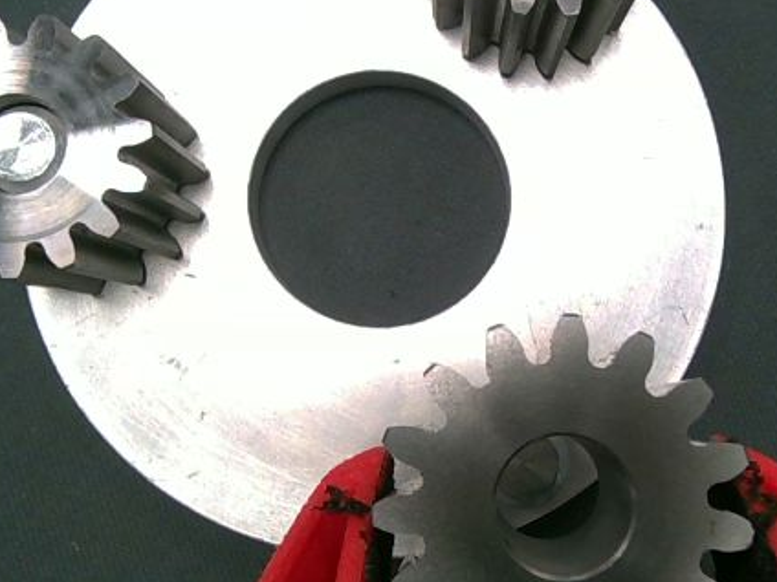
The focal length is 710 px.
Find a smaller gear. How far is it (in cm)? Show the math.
Position in the image: (44, 160)
Edges: (52, 19), (52, 284)
Size in the image = 284 - 19 = 265 px
True size: about 4.3 cm
Depth = focal length * true size / size in the image = 710 * 4.3 / 265 = 11.5 cm
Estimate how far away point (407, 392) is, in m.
0.137
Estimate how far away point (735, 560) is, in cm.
8.1
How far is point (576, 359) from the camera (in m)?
0.080
